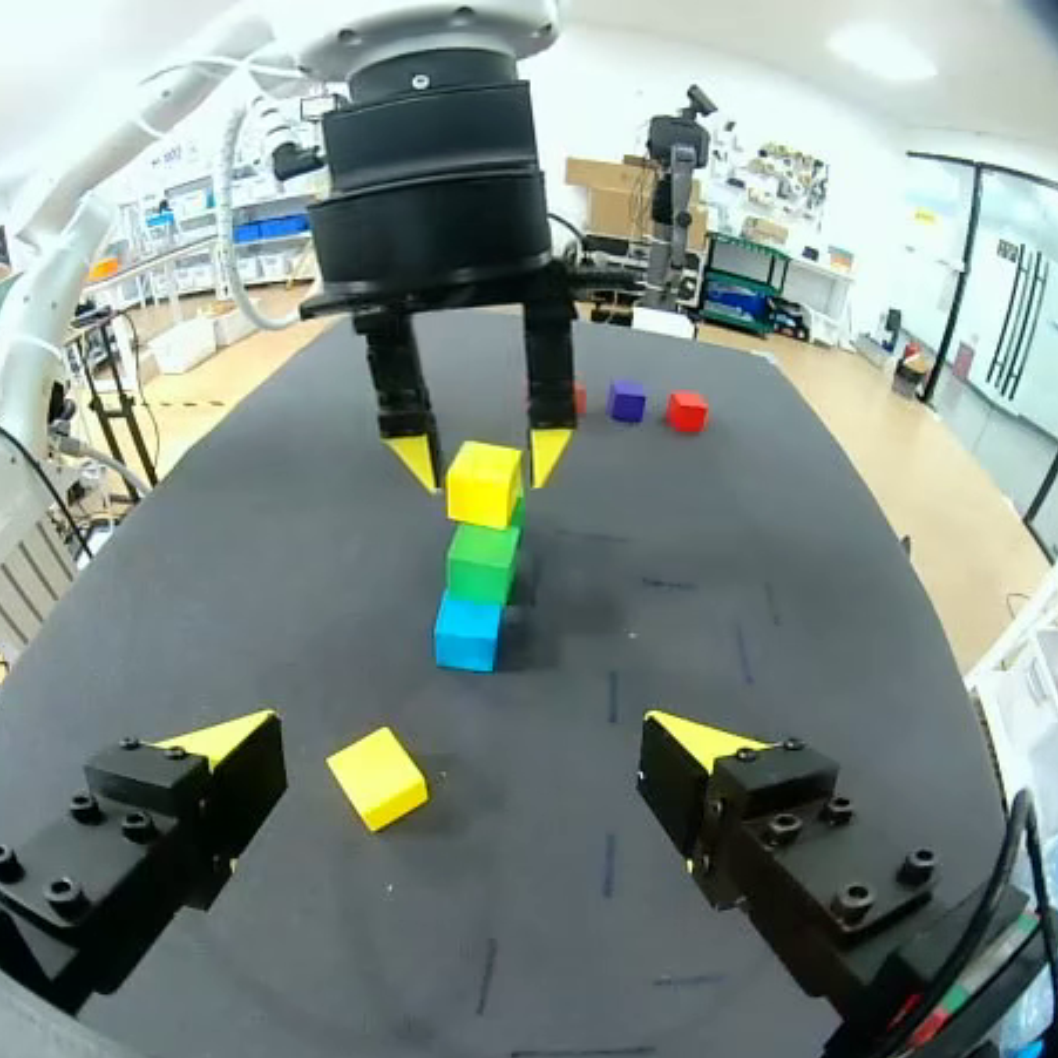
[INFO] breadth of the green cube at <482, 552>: 31 mm
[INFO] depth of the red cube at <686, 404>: 432 mm
